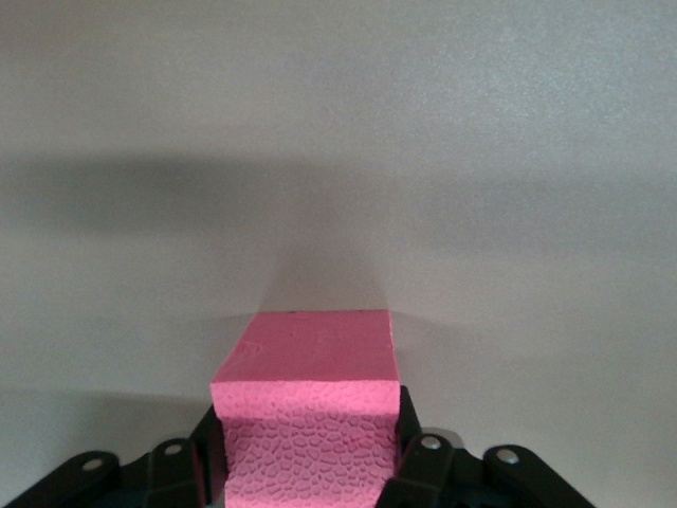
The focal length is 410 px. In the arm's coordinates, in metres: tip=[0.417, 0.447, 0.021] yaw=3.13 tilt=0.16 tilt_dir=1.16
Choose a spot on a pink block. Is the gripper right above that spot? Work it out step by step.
Pink block: at (307, 386)
Spot straight below the gripper: (314, 404)
Gap right in the image ≈ 0.003 m
Gap up in the image ≈ 0.031 m
Image right, in the arm's axes = (cos(yaw), sin(yaw)) = (cos(3.13), sin(3.13)) = (-1.000, 0.012)
Image up, in the arm's axes = (-sin(yaw), cos(yaw)) = (-0.012, -1.000)
Move = gap right · image right + gap up · image up = 0.003 · (-1.000, 0.012) + 0.031 · (-0.012, -1.000) = (-0.003, -0.031) m
Target = tip + move = (0.417, 0.447) + (-0.003, -0.031) = (0.414, 0.416) m
Distance to move = √((-0.003)² + (-0.031)²) = 0.031 m
Lined up (within 0.02 m)? 0.031 ≥ 0.02, so no
